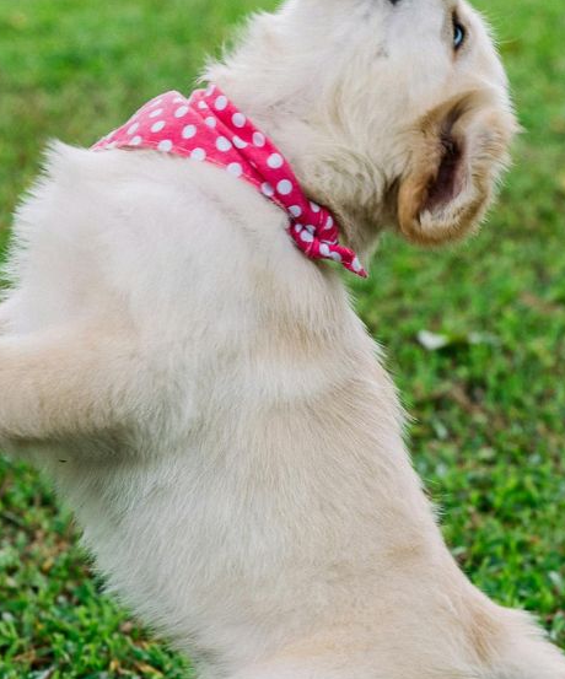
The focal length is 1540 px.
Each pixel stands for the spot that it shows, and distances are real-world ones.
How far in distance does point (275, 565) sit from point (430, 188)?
0.67 meters

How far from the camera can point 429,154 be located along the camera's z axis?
252 centimetres

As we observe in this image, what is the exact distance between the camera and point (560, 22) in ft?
26.5

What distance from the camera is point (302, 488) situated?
2.43 metres

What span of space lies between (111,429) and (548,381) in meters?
2.25

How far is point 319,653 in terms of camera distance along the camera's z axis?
7.72 feet

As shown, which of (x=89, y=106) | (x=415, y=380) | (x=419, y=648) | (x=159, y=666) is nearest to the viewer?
(x=419, y=648)

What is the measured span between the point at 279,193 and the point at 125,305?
32 cm

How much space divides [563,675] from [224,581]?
60 centimetres

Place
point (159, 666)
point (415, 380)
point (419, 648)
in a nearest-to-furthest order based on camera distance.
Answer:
point (419, 648) < point (159, 666) < point (415, 380)

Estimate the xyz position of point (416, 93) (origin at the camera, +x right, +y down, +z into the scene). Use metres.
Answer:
(0.22, -0.40, 2.53)

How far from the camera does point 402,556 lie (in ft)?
8.14

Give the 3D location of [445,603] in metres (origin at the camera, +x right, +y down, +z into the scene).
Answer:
(0.26, 0.43, 2.47)

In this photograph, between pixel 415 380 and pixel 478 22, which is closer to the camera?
pixel 478 22

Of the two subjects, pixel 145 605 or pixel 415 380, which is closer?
pixel 145 605

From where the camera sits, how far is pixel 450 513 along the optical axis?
145 inches

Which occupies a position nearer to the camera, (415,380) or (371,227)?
(371,227)

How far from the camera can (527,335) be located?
465cm

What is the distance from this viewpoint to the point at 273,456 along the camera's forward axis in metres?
2.43

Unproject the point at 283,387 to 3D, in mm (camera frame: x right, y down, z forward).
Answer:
(1, 77, 2450)

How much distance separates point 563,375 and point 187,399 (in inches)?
88.9

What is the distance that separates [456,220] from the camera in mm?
2524

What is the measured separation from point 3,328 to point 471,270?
109 inches
